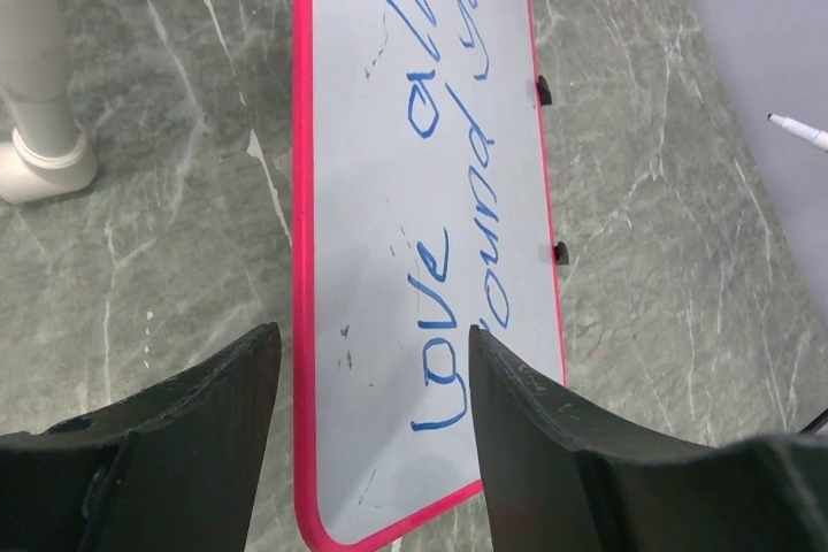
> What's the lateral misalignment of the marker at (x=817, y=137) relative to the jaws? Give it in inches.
10.6 in right
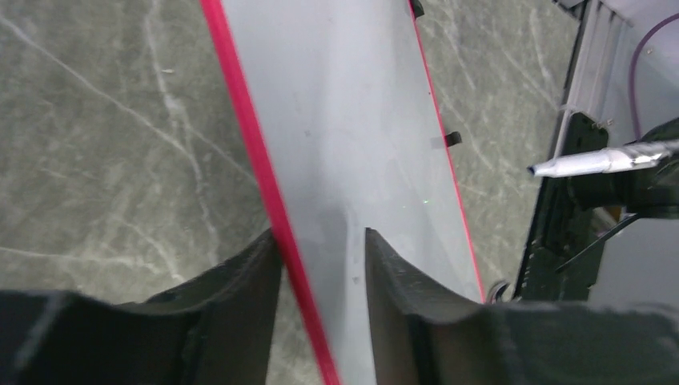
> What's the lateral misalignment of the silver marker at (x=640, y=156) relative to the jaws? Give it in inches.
5.1 in right
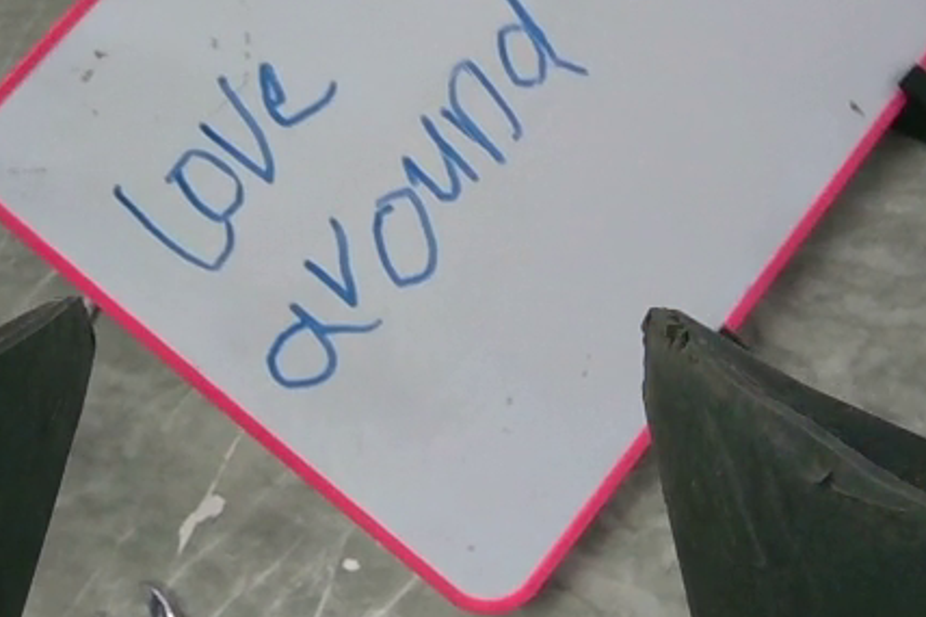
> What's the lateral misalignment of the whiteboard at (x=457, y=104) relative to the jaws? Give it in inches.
1.2 in right
